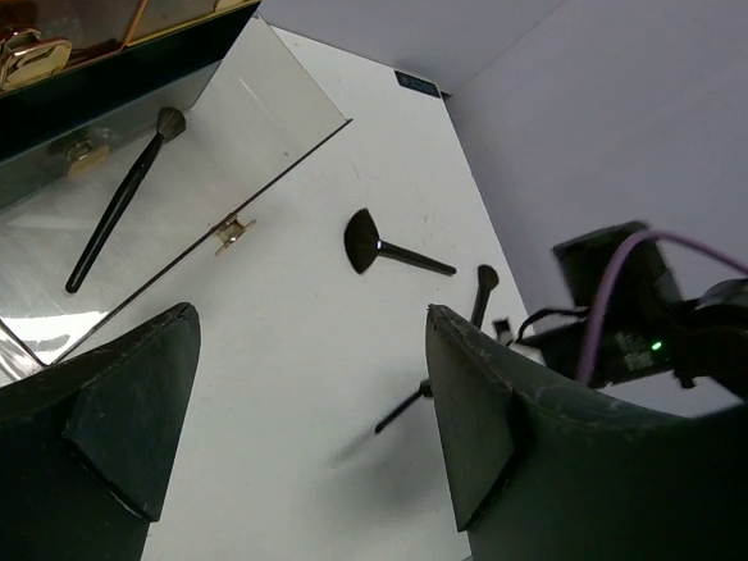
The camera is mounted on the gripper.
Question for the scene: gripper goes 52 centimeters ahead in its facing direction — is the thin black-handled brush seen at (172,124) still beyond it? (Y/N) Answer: N
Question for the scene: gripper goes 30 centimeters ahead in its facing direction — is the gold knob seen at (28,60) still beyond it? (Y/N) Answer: N
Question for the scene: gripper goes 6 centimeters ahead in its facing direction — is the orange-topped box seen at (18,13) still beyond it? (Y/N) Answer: Y
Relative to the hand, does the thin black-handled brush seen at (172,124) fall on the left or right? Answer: left
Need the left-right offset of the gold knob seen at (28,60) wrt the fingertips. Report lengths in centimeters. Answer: 13.8 left
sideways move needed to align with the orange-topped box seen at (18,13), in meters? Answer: 0.133 left
